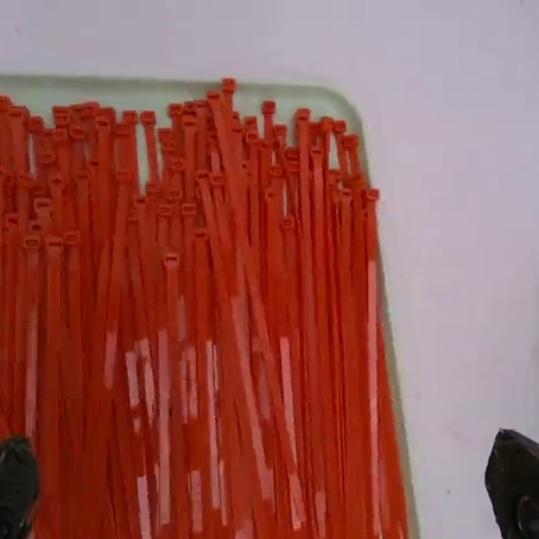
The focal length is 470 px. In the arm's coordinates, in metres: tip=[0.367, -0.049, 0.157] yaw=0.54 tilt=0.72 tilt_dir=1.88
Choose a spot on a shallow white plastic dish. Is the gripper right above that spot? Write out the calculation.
Shallow white plastic dish: at (36, 92)
Going straight down, the gripper lands at: (202, 423)
Offset right in the picture ≈ -0.109 m
Offset up in the picture ≈ 0.199 m
Picture right, in the arm's axes = (cos(yaw), sin(yaw)) = (cos(0.54), sin(0.54)) = (0.858, 0.514)
Picture up, in the arm's axes = (-sin(yaw), cos(yaw)) = (-0.514, 0.858)
Move = offset right · picture right + offset up · picture up = -0.109 · (0.858, 0.514) + 0.199 · (-0.514, 0.858) = (-0.196, 0.115) m
Target = tip + move = (0.367, -0.049) + (-0.196, 0.115) = (0.171, 0.066) m
Length of the move = √((-0.196)² + 0.115²) = 0.227 m
Lined up (within 0.02 m)? 0.227 ≥ 0.02, so no
